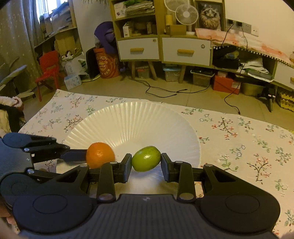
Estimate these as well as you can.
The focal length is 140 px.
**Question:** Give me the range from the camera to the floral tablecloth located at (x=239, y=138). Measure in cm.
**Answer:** 20.8

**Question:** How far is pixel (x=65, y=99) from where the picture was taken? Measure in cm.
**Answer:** 40.3

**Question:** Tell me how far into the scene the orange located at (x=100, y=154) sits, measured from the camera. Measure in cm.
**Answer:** 16.5

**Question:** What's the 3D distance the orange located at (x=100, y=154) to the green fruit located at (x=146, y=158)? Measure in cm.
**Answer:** 6.6

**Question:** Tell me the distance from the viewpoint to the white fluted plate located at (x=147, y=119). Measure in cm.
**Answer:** 24.1

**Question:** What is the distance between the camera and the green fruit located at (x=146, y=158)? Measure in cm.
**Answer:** 13.4

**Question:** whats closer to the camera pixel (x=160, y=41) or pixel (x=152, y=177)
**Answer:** pixel (x=152, y=177)

